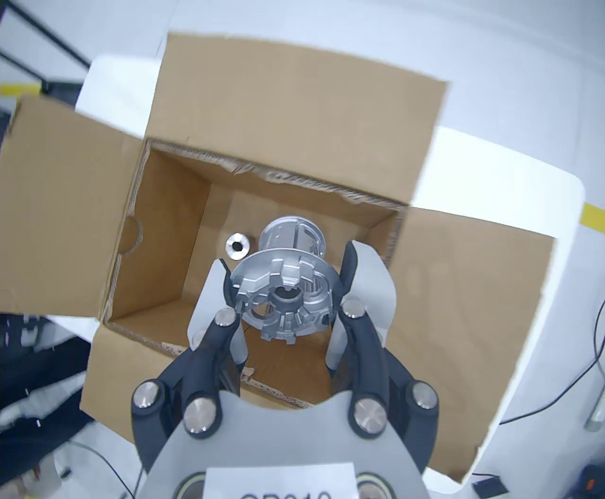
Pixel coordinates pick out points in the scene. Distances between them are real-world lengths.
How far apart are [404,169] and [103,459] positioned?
187.4 cm

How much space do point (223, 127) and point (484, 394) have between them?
0.348 meters

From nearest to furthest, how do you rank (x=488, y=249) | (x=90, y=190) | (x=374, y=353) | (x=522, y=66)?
(x=374, y=353) < (x=488, y=249) < (x=90, y=190) < (x=522, y=66)

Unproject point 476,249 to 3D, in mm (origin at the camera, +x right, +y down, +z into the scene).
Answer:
(157, 5, 195)

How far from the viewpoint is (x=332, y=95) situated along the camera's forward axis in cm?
22.1

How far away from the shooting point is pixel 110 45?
115.0cm

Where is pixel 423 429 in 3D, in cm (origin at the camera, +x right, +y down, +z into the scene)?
(3.5, 5.2, 6.1)

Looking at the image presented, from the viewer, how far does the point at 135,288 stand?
1.005ft

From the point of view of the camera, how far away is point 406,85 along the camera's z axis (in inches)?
8.34

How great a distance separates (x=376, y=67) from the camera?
214 mm

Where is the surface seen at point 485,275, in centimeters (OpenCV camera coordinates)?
(16.2, 2.8, 19.1)

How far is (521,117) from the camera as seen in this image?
93.6 centimetres

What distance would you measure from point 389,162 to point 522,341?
0.191 metres

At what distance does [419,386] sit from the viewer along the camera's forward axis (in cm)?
6.8

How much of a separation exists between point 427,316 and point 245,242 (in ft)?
0.834

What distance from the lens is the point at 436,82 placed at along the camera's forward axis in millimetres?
209

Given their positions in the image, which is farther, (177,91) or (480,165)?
(480,165)

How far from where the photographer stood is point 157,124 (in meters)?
0.247

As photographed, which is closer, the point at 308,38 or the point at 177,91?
the point at 177,91

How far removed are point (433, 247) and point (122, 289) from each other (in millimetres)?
361

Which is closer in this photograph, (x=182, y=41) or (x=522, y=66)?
(x=182, y=41)

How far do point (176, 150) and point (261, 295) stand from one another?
0.230 metres

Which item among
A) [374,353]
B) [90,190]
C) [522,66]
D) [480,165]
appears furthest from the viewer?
[522,66]
